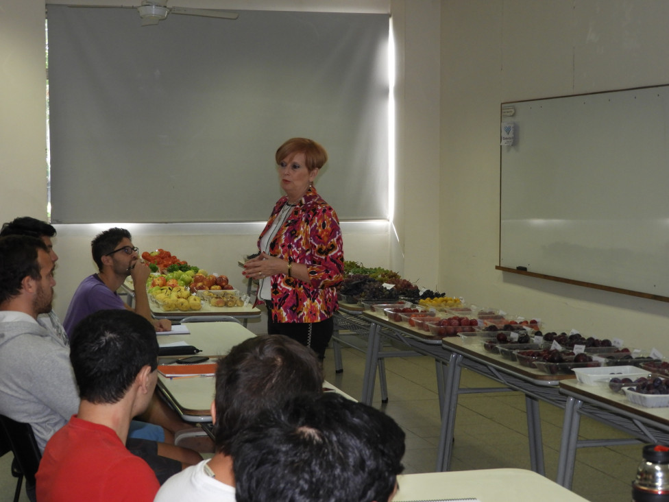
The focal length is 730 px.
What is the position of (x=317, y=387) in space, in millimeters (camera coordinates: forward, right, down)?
(1491, -34, 277)

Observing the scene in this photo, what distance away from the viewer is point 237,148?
7.68 meters

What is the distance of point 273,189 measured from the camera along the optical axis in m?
7.81

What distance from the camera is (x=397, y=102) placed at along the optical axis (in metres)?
7.86

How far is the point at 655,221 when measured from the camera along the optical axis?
462 centimetres

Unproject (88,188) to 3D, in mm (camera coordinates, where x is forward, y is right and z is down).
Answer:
(7379, -2476, -625)

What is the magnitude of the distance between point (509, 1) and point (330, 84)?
2232 millimetres

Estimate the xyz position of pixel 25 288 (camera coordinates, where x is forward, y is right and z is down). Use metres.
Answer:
(2.59, -1.09, 0.13)

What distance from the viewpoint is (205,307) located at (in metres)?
4.78

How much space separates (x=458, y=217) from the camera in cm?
736

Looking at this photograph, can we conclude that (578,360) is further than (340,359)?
No

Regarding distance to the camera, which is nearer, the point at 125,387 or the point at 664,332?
the point at 125,387

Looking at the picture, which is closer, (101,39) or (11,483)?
(11,483)

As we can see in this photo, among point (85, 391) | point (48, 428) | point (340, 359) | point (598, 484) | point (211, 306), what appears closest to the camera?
point (85, 391)

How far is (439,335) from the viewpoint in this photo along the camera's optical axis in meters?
3.85

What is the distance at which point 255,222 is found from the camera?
25.8ft

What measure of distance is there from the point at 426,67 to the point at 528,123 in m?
1.95

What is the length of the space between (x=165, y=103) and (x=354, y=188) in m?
2.18

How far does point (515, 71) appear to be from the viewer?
623 centimetres

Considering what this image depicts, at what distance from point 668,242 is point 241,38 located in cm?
487

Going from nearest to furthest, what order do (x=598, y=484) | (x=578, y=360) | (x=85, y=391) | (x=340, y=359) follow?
(x=85, y=391) → (x=578, y=360) → (x=598, y=484) → (x=340, y=359)

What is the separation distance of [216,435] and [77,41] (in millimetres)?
6739

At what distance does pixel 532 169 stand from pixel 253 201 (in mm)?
3052
